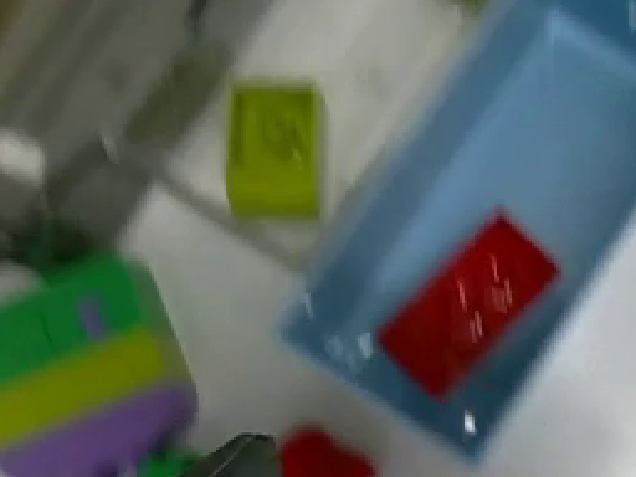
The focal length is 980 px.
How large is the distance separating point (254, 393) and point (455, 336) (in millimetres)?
82

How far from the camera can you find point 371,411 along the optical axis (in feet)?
1.176

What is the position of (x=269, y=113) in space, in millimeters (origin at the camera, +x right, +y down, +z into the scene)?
(-16, -44, 364)

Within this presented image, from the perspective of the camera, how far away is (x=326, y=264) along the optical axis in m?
0.302

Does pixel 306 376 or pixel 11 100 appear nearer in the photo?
pixel 306 376

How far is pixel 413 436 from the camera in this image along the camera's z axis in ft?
1.158

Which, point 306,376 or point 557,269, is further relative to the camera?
point 306,376

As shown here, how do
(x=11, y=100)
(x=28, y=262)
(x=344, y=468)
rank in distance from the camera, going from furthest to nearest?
(x=11, y=100), (x=28, y=262), (x=344, y=468)

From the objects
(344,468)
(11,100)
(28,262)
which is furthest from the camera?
(11,100)

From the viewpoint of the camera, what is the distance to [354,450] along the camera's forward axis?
0.356 m

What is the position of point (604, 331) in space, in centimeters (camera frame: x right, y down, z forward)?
(10.5, 3.4, 34.8)

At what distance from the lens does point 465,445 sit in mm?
343

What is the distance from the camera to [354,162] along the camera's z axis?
1.240ft

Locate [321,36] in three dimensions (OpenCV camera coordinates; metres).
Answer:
(0.003, -0.078, 0.391)

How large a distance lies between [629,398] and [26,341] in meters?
0.211

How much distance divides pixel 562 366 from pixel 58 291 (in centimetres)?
17.7

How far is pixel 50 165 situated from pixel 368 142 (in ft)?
0.395

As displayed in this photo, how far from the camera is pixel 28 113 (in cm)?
40.7

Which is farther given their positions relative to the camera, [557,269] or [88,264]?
[88,264]

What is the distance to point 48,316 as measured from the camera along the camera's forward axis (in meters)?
0.355

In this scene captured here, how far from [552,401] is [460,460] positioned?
0.040 m

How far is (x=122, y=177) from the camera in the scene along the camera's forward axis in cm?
37.4

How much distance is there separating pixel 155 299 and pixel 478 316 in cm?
11.9
